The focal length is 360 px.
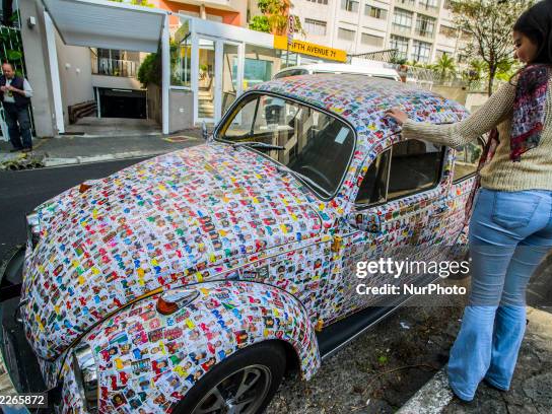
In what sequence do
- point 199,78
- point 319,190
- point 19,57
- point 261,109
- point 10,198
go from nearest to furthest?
point 319,190
point 261,109
point 10,198
point 19,57
point 199,78

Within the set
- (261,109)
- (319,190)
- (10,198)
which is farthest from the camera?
(10,198)

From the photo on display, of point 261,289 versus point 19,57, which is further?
point 19,57

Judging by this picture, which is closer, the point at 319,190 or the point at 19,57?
the point at 319,190

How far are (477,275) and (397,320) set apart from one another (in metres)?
1.22

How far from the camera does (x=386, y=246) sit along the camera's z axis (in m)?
2.41

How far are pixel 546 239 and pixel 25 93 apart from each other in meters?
9.53

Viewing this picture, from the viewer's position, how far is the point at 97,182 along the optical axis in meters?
2.68

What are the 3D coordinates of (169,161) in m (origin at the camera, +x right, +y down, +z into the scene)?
(-0.77, -0.33, 2.63)

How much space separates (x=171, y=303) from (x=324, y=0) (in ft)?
145

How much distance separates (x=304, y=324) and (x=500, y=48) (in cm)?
1569

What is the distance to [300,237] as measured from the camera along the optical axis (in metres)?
1.99

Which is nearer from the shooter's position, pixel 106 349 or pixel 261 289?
pixel 106 349

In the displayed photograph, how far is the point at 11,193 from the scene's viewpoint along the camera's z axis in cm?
539

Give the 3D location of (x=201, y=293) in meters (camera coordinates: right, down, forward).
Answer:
(-0.35, 0.41, 1.70)

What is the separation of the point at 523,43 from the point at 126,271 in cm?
226

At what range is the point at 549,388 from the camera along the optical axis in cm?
242

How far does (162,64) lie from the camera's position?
1160 centimetres

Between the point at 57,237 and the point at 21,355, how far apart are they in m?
0.63

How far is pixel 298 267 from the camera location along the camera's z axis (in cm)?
200

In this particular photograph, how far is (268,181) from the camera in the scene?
7.54 ft

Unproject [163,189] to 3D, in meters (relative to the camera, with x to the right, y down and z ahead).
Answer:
(-0.69, -0.11, 2.22)

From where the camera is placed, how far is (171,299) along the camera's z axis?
1.63m
